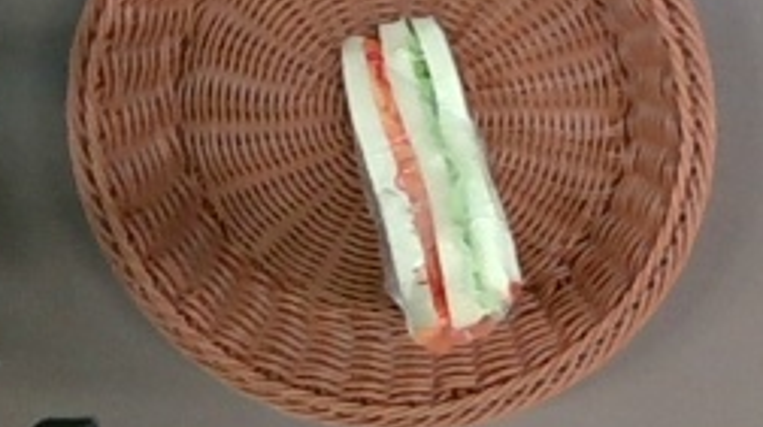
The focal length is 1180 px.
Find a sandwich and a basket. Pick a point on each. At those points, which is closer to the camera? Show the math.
Sandwich: pixel (425, 180), depth ≈ 50.0 cm
Basket: pixel (204, 113), depth ≈ 57.2 cm
Depths: 50.0 < 57.2
Answer: sandwich
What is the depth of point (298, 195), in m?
0.578
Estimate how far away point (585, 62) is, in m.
0.560
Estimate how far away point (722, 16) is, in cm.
57.0
